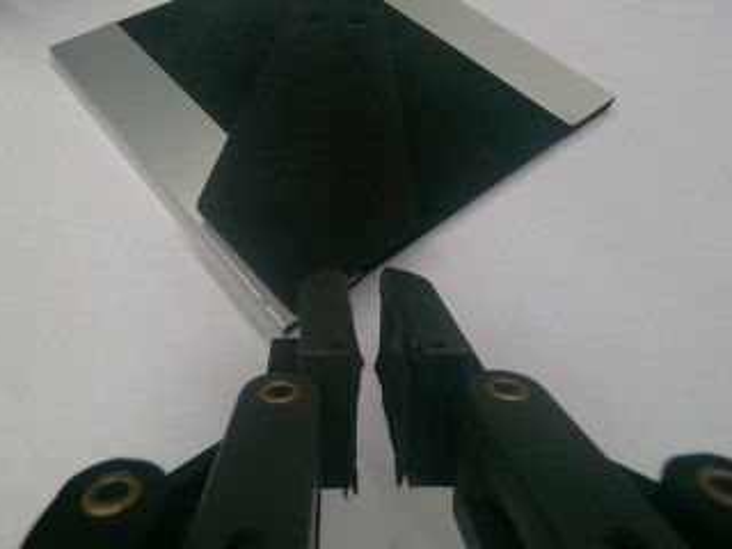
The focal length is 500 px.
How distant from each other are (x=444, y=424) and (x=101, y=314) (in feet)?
0.35

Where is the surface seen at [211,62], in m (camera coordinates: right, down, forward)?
(-0.061, -0.084, 0.192)

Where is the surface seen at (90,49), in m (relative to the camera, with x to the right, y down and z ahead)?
(-0.112, -0.092, 0.192)

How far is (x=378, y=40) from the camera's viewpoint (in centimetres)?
20.8

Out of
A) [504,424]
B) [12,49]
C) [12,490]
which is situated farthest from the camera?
[12,49]

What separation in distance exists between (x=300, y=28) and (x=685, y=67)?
0.542 ft

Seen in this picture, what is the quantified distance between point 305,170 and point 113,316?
0.08 metres

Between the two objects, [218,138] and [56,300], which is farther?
[218,138]

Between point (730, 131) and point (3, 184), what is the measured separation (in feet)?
0.88

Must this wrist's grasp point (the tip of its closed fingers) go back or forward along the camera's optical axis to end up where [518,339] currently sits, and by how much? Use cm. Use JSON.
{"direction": "forward", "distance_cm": 3.5}

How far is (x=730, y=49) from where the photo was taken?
235 mm

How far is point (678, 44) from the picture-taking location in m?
0.23

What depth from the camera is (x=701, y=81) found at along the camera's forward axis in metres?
0.22

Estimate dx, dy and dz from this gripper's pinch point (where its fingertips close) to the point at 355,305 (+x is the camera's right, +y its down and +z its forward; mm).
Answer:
(-1, 2, 29)

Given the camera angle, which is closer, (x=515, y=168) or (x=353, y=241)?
(x=353, y=241)

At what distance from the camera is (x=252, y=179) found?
16.3 cm

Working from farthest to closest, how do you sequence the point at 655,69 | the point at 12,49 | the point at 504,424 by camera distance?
1. the point at 655,69
2. the point at 12,49
3. the point at 504,424

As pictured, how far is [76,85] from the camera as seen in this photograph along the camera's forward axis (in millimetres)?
181

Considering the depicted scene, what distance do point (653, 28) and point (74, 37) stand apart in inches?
10.08

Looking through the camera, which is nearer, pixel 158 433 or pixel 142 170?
pixel 158 433

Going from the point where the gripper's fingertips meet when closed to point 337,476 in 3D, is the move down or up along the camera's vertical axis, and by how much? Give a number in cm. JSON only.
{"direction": "down", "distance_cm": 2.4}

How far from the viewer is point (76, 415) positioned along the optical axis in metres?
0.12

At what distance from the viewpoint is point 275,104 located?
18.2cm

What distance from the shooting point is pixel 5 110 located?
0.17 m

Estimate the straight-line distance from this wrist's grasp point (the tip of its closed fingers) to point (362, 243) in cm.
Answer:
4.4

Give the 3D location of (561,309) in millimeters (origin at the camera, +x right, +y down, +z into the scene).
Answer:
(58, 11, 155)

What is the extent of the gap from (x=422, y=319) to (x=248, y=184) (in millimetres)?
100
